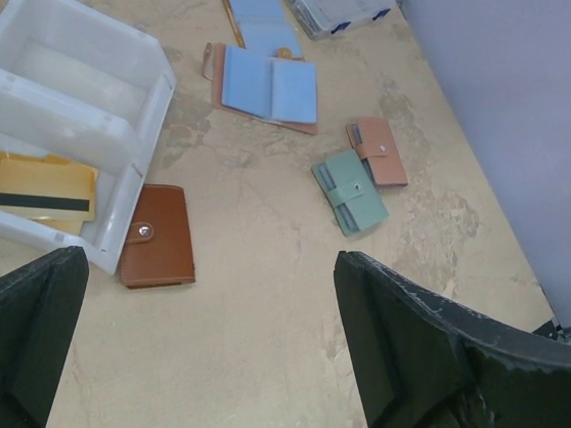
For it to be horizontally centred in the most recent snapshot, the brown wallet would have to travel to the right.
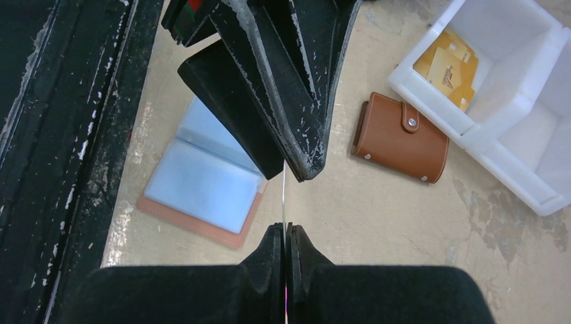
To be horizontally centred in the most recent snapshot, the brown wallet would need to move left.
